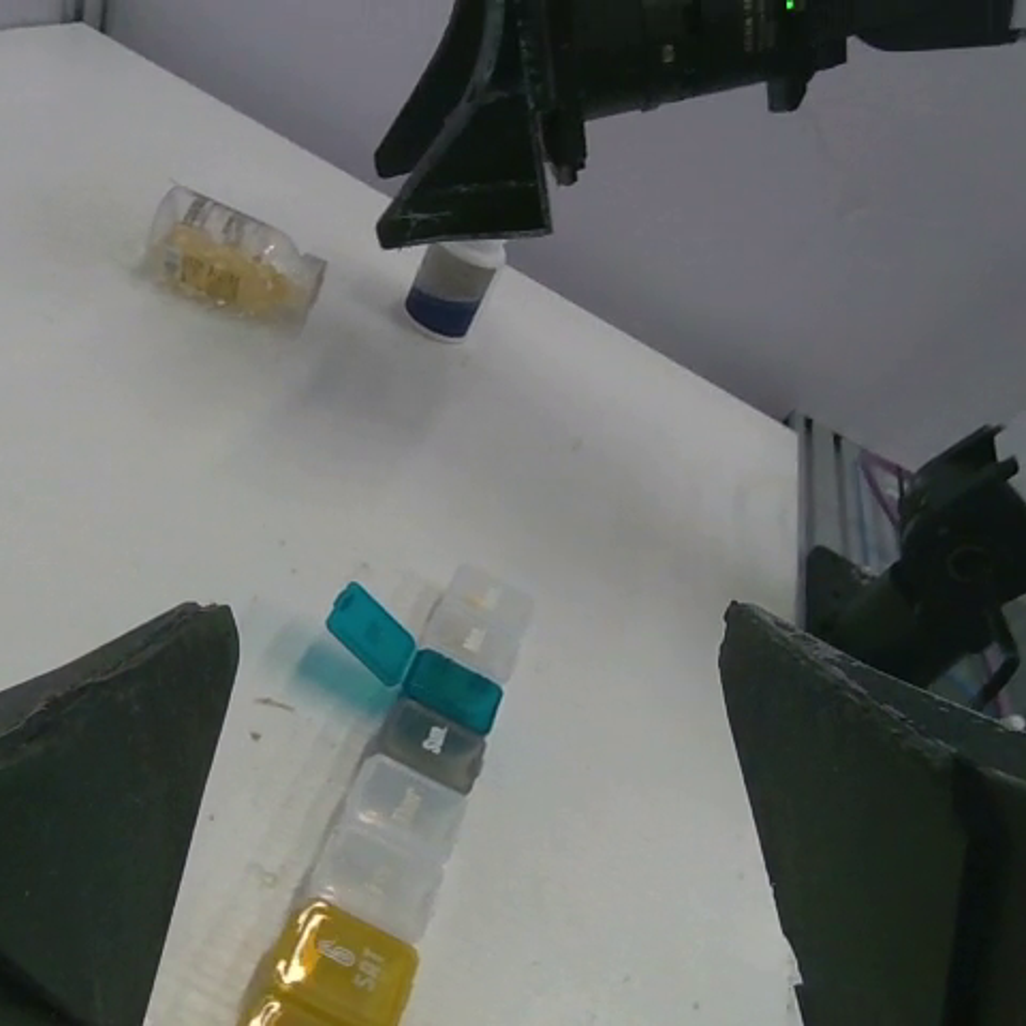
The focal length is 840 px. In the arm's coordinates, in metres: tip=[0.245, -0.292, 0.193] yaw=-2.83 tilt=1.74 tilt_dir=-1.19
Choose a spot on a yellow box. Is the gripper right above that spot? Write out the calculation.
Yellow box: at (338, 971)
Going straight down, the gripper lands at: (283, 956)
Offset right in the image ≈ 0.016 m
Offset up in the image ≈ -0.001 m
Image right, in the arm's axes = (cos(yaw), sin(yaw)) = (cos(-2.83), sin(-2.83)) = (-0.952, -0.307)
Image up, in the arm's axes = (-sin(yaw), cos(yaw)) = (0.307, -0.952)
Move = offset right · image right + offset up · image up = 0.016 · (-0.952, -0.307) + (-0.001) · (0.307, -0.952) = (-0.016, -0.004) m
New position = tip + move = (0.245, -0.292) + (-0.016, -0.004) = (0.229, -0.296) m
Distance to move = √((-0.016)² + (-0.004)²) = 0.016 m
Lined up (within 0.02 m)? 0.016 < 0.02, so yes
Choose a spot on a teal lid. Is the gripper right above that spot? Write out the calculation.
Teal lid: at (364, 625)
Going straight down, the gripper lands at: (283, 956)
Offset right in the image ≈ 0.006 m
Offset up in the image ≈ 0.122 m
Image right, in the arm's axes = (cos(yaw), sin(yaw)) = (cos(-2.83), sin(-2.83)) = (-0.952, -0.307)
Image up, in the arm's axes = (-sin(yaw), cos(yaw)) = (0.307, -0.952)
Move = offset right · image right + offset up · image up = 0.006 · (-0.952, -0.307) + 0.122 · (0.307, -0.952) = (0.032, -0.118) m
New position = tip + move = (0.245, -0.292) + (0.032, -0.118) = (0.277, -0.410) m
Distance to move = √(0.032² + (-0.118)²) = 0.122 m
Lined up (within 0.02 m)? 0.122 ≥ 0.02, so no
